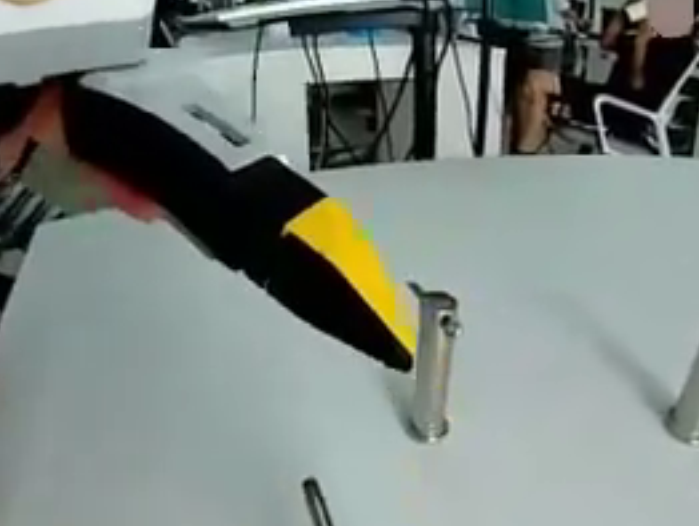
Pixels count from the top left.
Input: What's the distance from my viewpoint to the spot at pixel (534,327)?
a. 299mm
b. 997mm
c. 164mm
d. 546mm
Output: a
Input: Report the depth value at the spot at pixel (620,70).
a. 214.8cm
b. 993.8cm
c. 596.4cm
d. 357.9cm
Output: a
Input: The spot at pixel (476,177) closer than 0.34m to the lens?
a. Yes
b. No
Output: b
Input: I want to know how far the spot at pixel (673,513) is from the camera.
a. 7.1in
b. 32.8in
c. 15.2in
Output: a
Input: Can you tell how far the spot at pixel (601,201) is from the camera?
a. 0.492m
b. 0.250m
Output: a
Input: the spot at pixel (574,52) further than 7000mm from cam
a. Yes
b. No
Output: b
